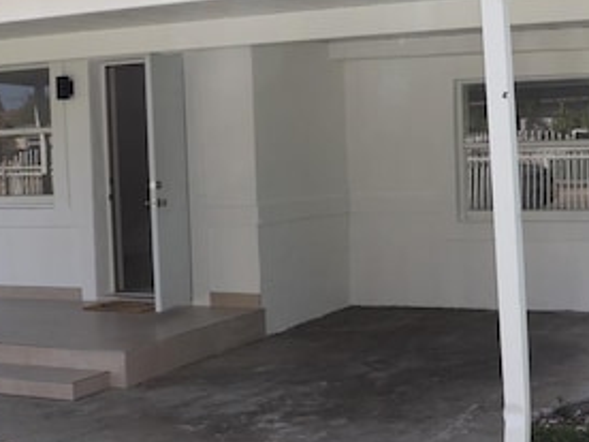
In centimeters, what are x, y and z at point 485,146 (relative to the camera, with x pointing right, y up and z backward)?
(180, 70, -950)

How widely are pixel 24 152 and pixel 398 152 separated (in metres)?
3.49

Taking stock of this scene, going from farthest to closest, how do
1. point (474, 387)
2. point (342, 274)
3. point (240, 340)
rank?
point (342, 274)
point (240, 340)
point (474, 387)

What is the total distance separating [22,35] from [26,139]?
197 cm

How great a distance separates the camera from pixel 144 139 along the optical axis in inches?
379

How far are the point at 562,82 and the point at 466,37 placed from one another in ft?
3.15

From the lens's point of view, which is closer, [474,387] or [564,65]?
[474,387]

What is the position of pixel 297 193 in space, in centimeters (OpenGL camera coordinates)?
(3, 25, -915)

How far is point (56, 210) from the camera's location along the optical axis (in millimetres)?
9467

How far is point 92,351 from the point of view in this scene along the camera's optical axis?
7193 mm

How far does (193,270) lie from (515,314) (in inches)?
210

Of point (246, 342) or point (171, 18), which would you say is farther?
point (246, 342)

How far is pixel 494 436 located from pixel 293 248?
3.80 metres

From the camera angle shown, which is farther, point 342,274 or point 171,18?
point 342,274

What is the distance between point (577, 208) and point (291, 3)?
4111 millimetres

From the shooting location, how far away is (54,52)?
818cm

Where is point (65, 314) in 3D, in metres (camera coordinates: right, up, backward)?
(-1.89, -0.77, -8.69)

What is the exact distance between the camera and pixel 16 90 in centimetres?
972

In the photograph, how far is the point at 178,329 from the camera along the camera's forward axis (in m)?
7.76

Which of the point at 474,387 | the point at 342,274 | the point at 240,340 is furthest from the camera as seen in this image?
the point at 342,274

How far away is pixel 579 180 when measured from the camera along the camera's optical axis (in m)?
9.00

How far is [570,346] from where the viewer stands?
25.1ft

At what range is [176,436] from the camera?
591 cm
